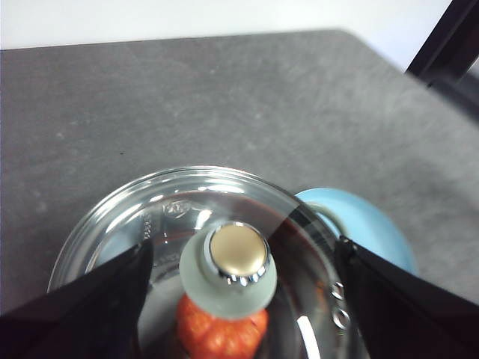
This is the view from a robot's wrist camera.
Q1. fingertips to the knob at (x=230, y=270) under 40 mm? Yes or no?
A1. no

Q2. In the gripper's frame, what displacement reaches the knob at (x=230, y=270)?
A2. 9 mm to the left / 59 mm down / 68 mm forward

